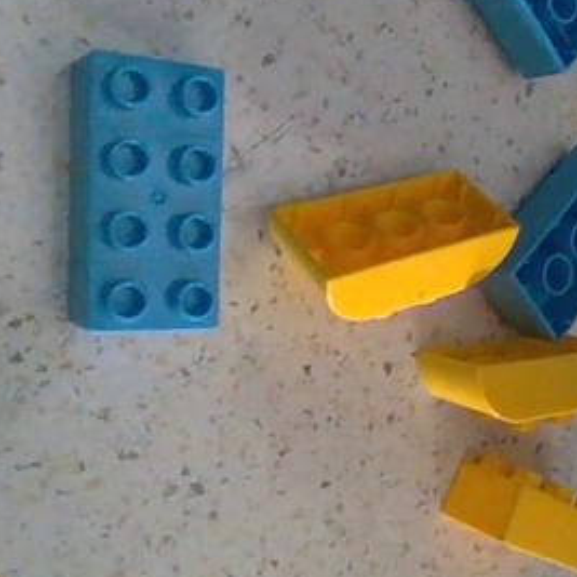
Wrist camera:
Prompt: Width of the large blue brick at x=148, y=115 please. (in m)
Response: About 0.034m across.

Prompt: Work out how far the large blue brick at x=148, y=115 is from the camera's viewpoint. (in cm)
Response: Roughly 19.2cm.

